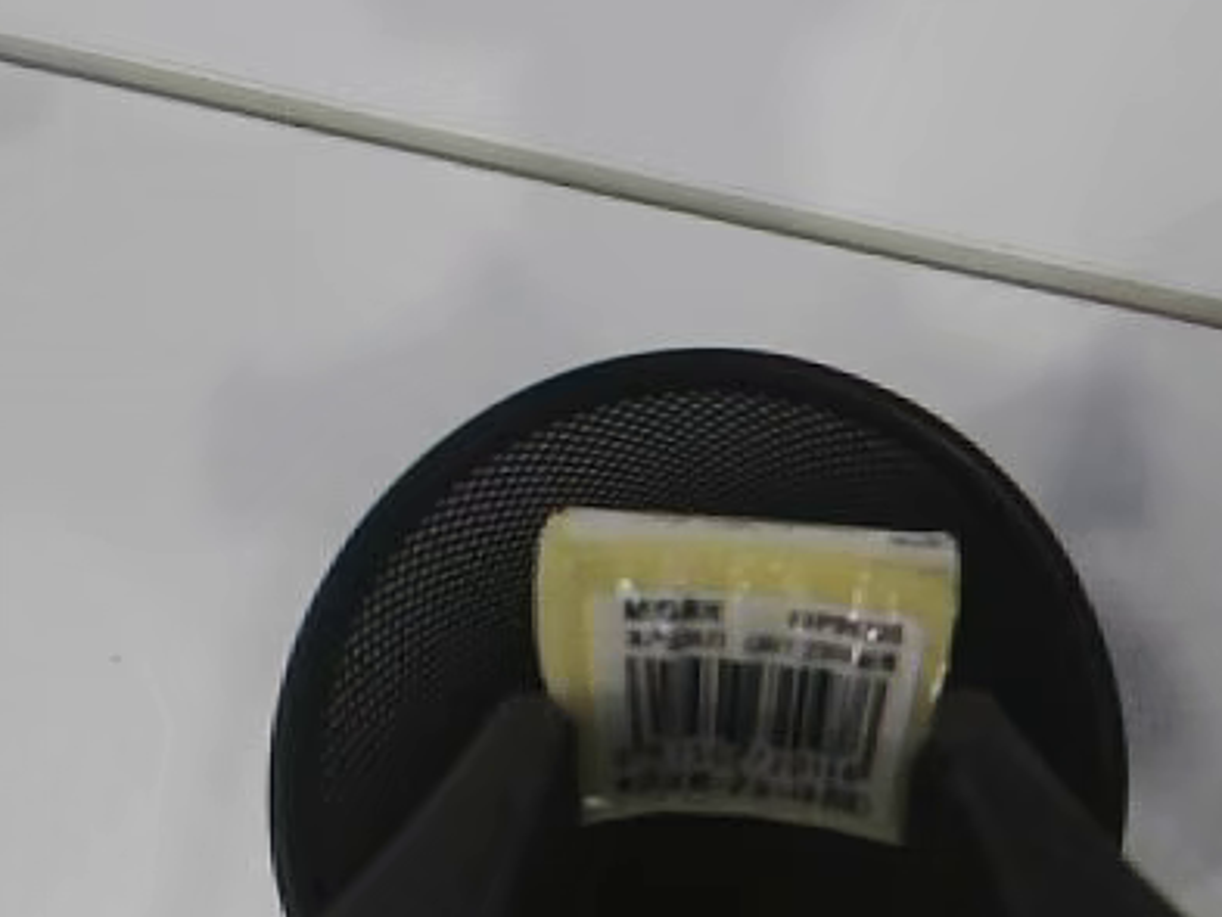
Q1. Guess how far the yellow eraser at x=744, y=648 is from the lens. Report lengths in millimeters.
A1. Close to 111 mm.

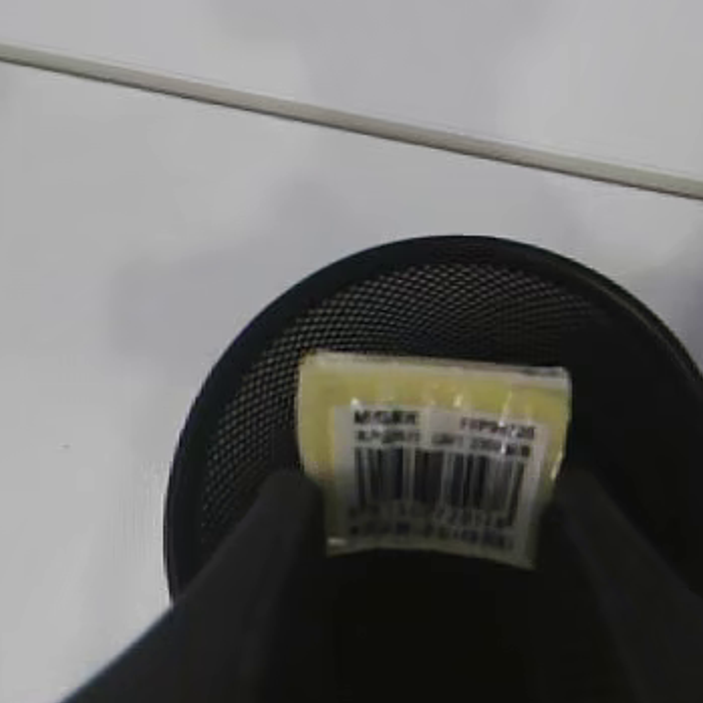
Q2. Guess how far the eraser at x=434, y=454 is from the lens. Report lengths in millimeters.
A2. Close to 110 mm.

